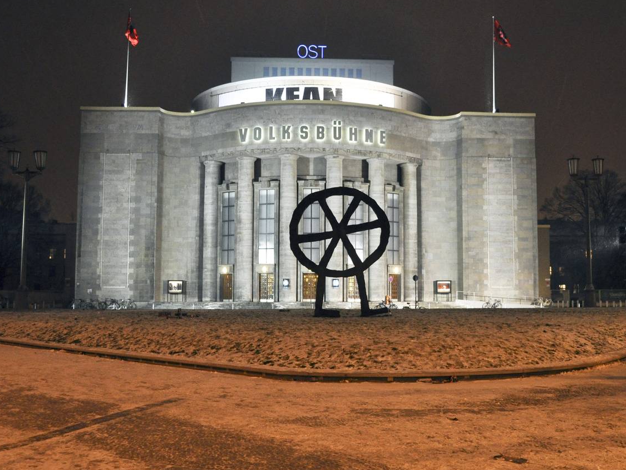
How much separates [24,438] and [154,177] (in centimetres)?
4960

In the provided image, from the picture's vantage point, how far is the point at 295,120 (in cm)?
5375

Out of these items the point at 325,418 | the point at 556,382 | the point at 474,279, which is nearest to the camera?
the point at 325,418

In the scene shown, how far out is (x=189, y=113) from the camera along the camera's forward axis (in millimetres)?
58181

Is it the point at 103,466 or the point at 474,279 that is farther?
the point at 474,279

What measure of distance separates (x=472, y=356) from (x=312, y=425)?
267 inches

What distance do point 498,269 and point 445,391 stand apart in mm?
44337

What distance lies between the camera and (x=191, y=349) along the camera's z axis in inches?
688

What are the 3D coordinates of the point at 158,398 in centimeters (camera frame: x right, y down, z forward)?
(-269, 288, 1147)

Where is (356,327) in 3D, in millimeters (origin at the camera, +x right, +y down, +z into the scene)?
(1311, 2759, 19030)

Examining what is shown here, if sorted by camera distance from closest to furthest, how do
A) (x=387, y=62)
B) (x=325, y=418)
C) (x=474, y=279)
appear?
(x=325, y=418) < (x=474, y=279) < (x=387, y=62)

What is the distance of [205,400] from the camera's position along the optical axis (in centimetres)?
1130

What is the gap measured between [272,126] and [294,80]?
23.3ft

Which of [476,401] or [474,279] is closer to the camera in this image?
[476,401]

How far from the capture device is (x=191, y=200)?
58.0m

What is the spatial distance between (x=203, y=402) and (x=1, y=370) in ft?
21.8

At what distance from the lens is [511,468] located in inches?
271

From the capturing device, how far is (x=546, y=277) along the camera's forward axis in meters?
65.0

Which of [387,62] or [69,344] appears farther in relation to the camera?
[387,62]

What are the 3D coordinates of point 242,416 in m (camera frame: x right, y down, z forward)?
(-1.08, 2.79, 9.93)

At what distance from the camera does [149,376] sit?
14.4 meters

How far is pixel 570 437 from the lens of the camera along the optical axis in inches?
321

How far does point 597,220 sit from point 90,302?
51.4 meters
